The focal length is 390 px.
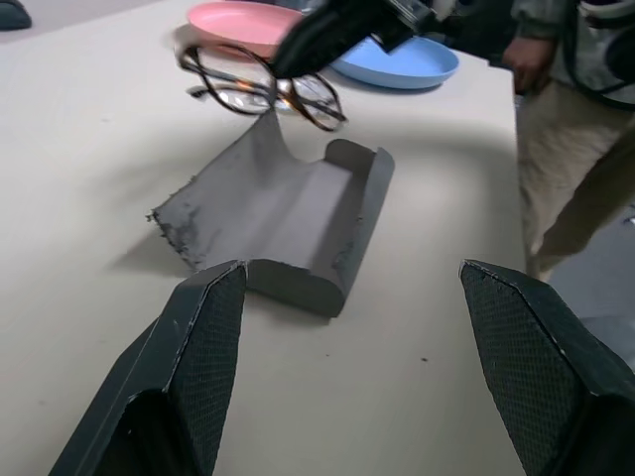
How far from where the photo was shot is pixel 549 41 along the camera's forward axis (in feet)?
2.754

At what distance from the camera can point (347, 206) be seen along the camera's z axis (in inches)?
11.60

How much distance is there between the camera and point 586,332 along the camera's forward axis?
0.215 feet

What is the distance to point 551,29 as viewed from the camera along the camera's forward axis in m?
0.821

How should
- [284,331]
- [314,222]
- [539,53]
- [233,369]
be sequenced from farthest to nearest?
[539,53] > [314,222] > [284,331] > [233,369]

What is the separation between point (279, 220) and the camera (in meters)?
0.274

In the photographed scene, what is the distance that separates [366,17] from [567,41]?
803 millimetres

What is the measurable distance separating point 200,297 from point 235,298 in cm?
2.0

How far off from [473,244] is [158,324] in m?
0.256

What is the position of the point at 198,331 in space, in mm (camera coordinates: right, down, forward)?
(-21, 16, 68)

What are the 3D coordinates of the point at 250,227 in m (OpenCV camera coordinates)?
(-0.045, -0.008, 0.265)

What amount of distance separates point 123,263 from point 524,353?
0.703 ft

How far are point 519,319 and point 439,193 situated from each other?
0.263 metres

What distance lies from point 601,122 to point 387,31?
84.4cm

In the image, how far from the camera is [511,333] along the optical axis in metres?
0.077

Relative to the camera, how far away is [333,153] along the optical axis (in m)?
0.319

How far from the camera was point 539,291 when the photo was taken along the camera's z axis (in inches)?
2.98

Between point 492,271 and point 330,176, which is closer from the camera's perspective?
point 492,271

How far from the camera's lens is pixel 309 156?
0.343 metres

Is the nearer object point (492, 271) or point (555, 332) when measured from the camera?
point (555, 332)

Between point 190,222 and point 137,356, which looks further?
point 190,222

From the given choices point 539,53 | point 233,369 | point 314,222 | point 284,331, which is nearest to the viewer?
point 233,369

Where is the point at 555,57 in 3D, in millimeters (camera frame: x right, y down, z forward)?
(526, -405, 854)
